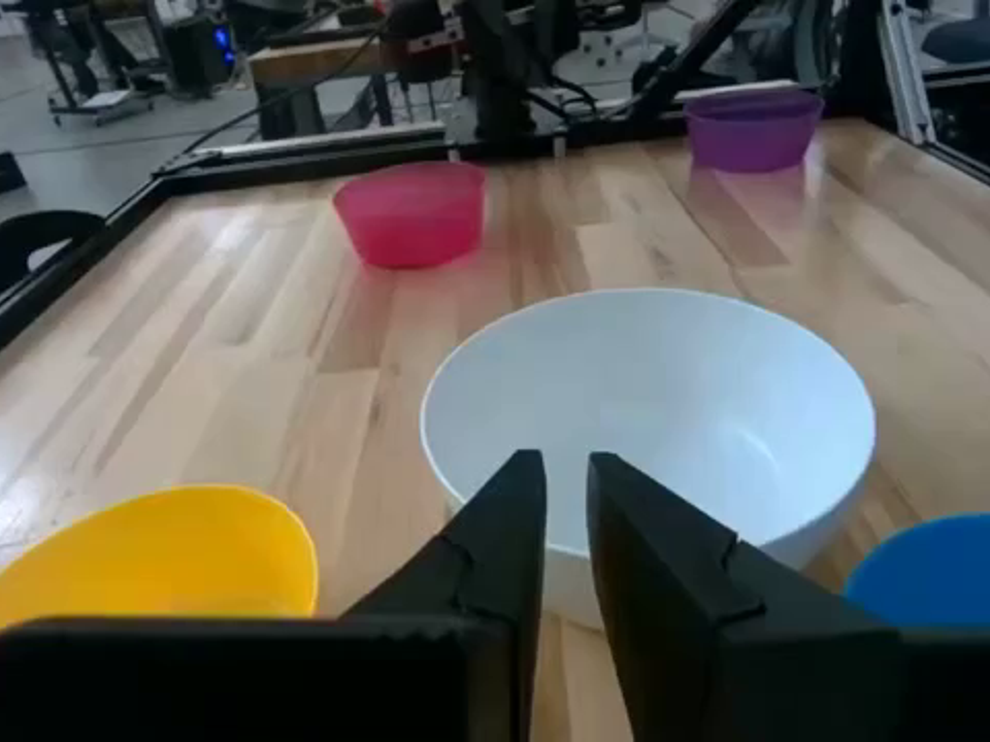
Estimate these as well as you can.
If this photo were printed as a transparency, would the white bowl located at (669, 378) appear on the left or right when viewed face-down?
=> left
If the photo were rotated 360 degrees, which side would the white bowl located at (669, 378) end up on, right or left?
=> right
